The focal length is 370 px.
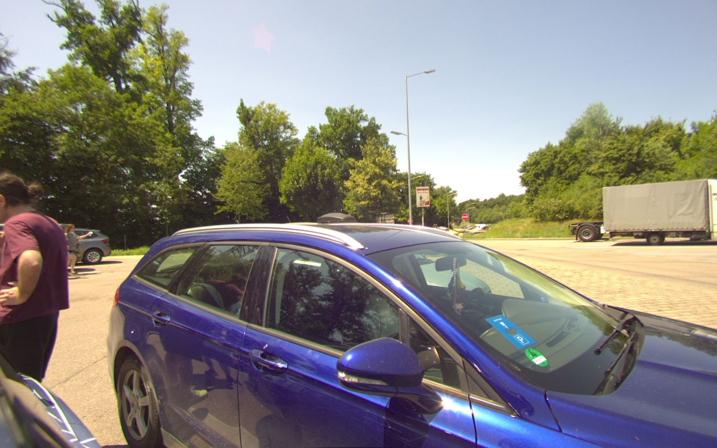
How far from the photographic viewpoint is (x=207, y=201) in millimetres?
38124

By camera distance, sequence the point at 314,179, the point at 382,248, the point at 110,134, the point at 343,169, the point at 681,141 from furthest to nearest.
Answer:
1. the point at 343,169
2. the point at 681,141
3. the point at 314,179
4. the point at 110,134
5. the point at 382,248

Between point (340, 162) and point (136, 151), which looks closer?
point (136, 151)

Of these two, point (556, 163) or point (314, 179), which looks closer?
point (314, 179)

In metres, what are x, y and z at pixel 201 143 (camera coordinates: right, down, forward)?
(-17.45, -8.94, 43.05)

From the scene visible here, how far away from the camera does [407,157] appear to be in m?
27.2

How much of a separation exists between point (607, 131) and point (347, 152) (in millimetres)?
42065

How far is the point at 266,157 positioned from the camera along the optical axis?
43725 millimetres

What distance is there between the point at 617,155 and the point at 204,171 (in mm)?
40741

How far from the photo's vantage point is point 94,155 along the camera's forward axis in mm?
25326

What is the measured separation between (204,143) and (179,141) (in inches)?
313

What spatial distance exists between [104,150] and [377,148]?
68.5 feet

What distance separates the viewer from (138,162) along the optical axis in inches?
1034

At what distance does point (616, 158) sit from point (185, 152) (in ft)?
139

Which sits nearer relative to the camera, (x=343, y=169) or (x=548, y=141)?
(x=548, y=141)

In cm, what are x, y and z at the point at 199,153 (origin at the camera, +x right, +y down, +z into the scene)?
(-1664, -736, 4052)

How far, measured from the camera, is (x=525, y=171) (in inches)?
1958

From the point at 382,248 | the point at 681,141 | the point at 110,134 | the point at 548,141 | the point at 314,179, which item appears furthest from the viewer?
the point at 548,141

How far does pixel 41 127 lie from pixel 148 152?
6.45 m

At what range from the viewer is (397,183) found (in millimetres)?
24011

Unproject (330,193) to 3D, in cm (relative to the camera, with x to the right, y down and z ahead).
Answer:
(-221, -276, 3671)

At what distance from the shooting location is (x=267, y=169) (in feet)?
166

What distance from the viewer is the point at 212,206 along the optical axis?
40.1 m
